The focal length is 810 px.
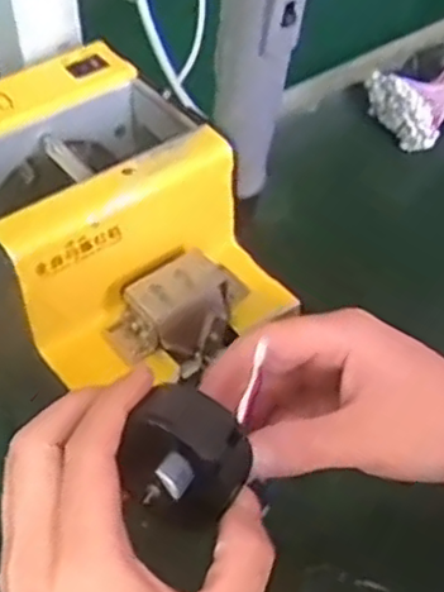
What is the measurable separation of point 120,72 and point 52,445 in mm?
223

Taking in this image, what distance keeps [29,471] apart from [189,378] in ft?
0.367

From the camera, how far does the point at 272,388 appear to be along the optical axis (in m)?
0.386

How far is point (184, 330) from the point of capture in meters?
0.395

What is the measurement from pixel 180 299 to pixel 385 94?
12.41 inches

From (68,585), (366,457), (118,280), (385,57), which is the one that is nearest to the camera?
(68,585)

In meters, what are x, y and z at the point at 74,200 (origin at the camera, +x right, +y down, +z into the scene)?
(-0.067, -0.043, 0.369)

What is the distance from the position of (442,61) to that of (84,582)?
540 millimetres

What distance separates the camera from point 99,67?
1.454 ft

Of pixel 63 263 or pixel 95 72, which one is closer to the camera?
pixel 63 263

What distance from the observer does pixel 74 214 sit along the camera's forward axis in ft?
1.207

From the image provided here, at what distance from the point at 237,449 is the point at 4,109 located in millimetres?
217

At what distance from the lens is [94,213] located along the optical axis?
14.42 inches

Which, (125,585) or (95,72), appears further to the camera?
(95,72)

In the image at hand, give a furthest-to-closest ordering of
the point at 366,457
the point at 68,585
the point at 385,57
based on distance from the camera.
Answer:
the point at 385,57 > the point at 366,457 > the point at 68,585

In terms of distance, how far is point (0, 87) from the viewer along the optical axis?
419 mm

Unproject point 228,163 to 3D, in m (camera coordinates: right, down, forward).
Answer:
(0.003, -0.066, 0.406)

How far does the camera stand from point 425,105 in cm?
60.2

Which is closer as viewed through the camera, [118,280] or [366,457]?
[366,457]

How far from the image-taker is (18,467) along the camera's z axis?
0.300 meters

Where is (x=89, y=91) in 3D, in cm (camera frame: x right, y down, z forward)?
(-7.1, -10.9, 43.3)

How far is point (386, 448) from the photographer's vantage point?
13.42 inches

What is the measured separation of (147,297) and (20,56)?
182mm
